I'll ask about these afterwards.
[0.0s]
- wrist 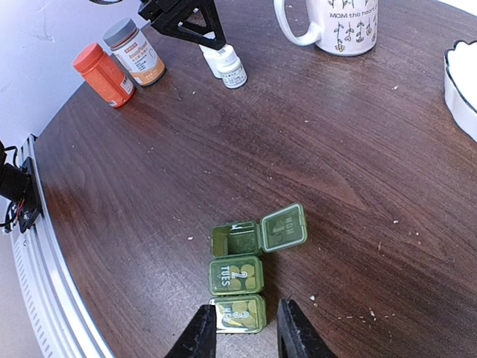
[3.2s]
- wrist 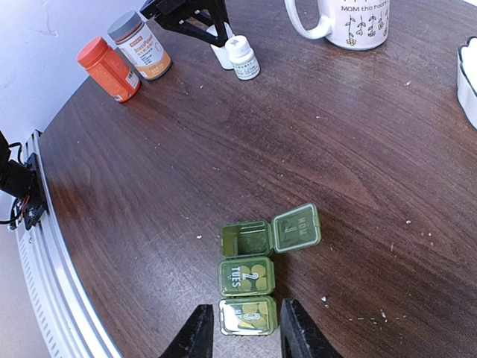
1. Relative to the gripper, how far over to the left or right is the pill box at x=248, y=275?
0.1 inches to the right
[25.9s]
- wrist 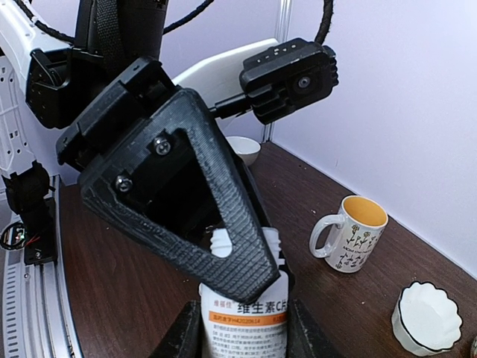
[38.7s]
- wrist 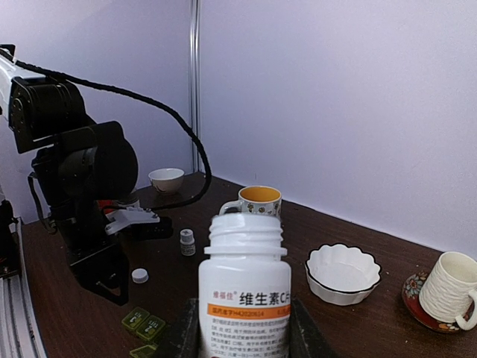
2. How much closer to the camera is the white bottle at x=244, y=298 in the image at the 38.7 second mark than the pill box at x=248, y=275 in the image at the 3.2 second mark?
3.9 inches
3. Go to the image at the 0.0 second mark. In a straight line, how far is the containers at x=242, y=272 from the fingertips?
3.4 inches
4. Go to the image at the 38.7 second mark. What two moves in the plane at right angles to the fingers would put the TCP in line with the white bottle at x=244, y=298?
0.0 inches to the left and 0.9 inches up
